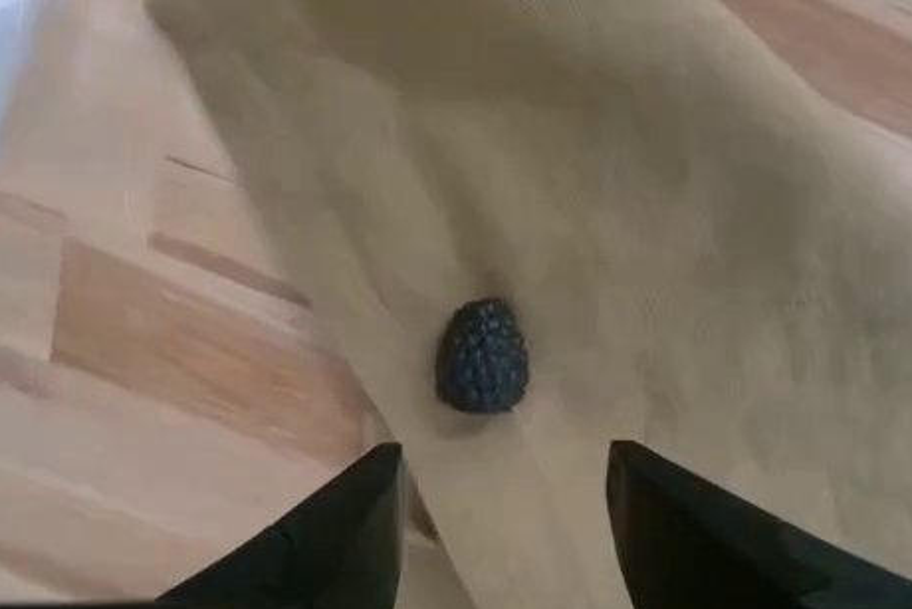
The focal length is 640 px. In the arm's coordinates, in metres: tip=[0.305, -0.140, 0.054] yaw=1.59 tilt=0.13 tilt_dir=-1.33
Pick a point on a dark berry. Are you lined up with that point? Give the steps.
Dark berry: pixel (482, 358)
Going straight down, the gripper lands at: (523, 363)
Offset right in the picture ≈ -0.009 m
Offset up in the picture ≈ 0.001 m
Picture right, in the arm's axes = (cos(yaw), sin(yaw)) = (cos(1.59), sin(1.59)) = (-0.019, 1.000)
Picture up, in the arm's axes = (-sin(yaw), cos(yaw)) = (-1.000, -0.019)
Move = offset right × picture right + offset up × picture up = -0.009 × (-0.019, 1.000) + 0.001 × (-1.000, -0.019) = (-0.001, -0.009) m
Target = tip + move = (0.305, -0.140) + (-0.001, -0.009) = (0.304, -0.149) m
Distance to move = √((-0.001)² + (-0.009)²) = 0.009 m
Lined up (within 0.02 m)? 0.009 < 0.02, so yes
